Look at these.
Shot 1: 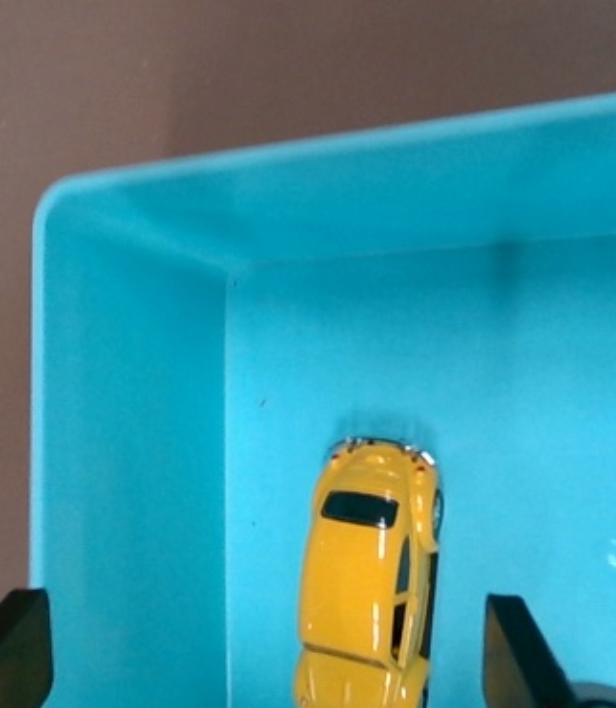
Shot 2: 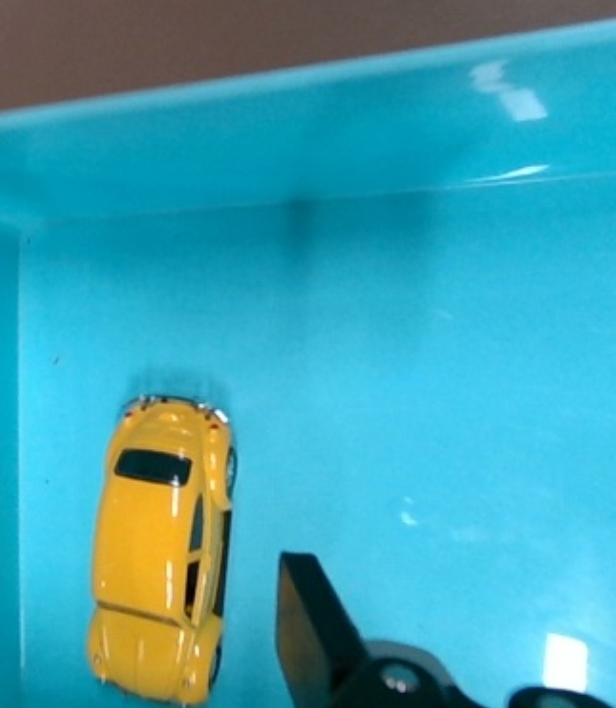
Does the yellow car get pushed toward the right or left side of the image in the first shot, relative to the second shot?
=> Right
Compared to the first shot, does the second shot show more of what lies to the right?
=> Yes
